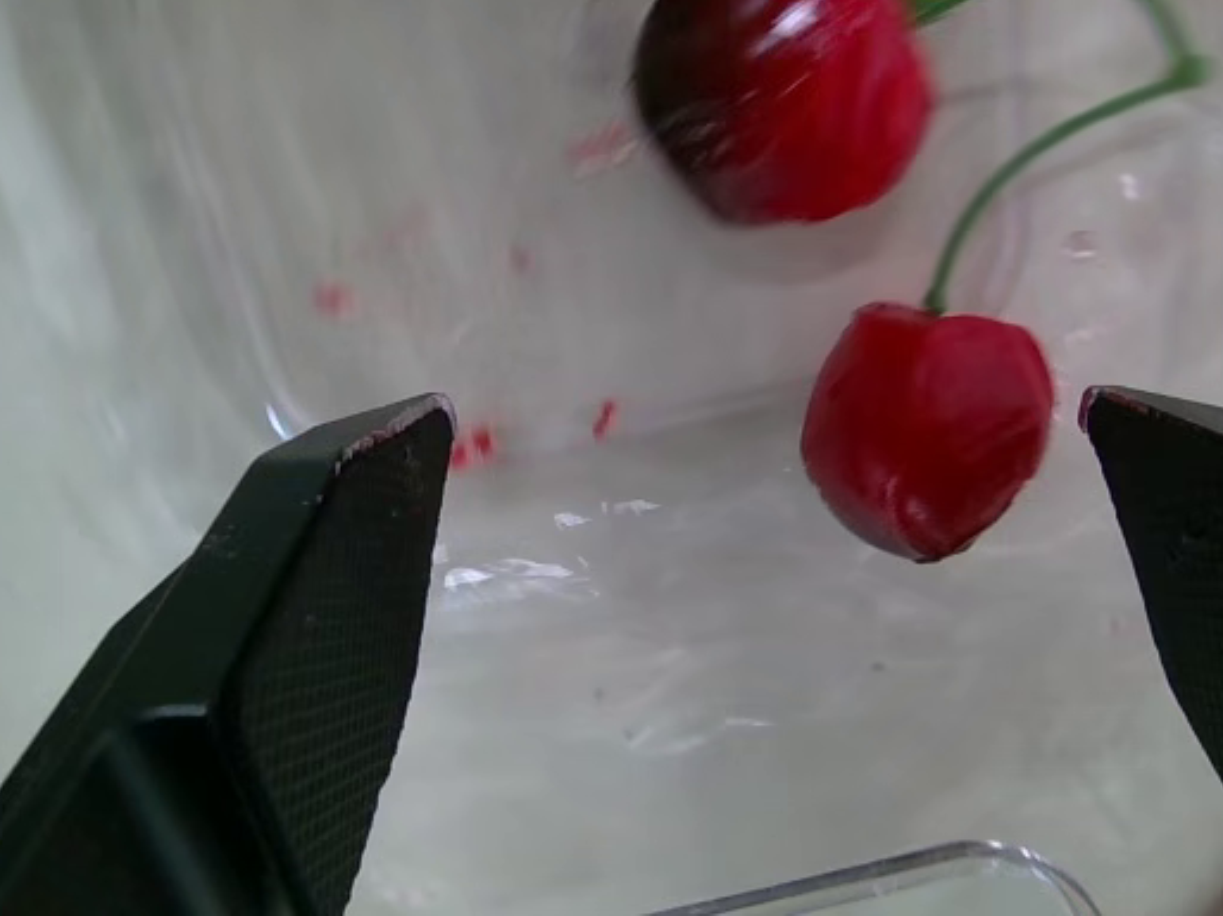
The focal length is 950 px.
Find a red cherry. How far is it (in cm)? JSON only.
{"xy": [786, 96], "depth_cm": 9.9}
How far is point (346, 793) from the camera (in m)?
0.070
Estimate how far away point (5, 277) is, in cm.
11.0
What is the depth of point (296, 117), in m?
0.108
